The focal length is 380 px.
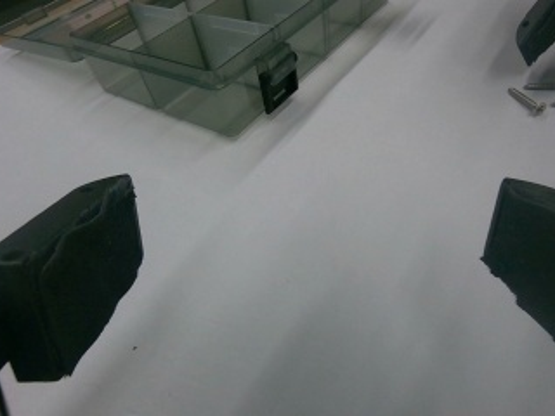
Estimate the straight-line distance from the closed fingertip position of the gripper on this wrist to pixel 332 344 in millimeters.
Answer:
56

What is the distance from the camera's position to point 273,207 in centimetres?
17.2

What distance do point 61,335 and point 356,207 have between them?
0.409 feet

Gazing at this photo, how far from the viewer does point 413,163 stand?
0.580 feet

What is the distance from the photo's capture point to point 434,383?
0.114 meters

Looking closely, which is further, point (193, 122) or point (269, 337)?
point (193, 122)

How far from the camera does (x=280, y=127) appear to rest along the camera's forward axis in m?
0.210

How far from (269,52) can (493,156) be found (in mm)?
120

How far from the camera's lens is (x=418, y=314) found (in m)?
0.129

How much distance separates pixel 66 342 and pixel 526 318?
13.3cm

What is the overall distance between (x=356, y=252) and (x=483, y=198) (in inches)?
2.38

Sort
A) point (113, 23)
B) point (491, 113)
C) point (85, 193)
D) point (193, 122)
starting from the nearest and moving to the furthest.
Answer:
point (85, 193)
point (491, 113)
point (193, 122)
point (113, 23)

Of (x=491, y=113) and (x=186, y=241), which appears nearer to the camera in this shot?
(x=186, y=241)

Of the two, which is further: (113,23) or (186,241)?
(113,23)

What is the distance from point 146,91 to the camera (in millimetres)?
228

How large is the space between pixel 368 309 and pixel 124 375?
8.9 cm

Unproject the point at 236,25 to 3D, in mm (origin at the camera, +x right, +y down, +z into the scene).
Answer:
(-23, -102, 210)

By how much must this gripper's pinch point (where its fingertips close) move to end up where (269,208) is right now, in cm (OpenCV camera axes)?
(-1.1, 0.5, 6.5)

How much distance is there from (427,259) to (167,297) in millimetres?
103

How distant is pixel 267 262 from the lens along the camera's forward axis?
15.3 centimetres

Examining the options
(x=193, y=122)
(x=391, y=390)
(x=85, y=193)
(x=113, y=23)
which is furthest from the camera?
(x=113, y=23)

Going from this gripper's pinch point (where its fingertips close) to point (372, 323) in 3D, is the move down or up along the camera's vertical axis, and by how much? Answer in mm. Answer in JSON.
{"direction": "down", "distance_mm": 45}

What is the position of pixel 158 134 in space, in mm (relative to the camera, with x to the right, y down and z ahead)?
(-70, -44, 224)

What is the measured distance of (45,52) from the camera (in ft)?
0.930

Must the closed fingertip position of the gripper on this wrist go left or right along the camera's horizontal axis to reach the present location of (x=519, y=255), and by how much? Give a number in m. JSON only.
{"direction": "right", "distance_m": 0.045}

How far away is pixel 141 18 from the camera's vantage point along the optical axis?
0.256 metres

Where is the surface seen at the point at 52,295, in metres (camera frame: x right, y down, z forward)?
(-0.038, 0.015, 0.063)
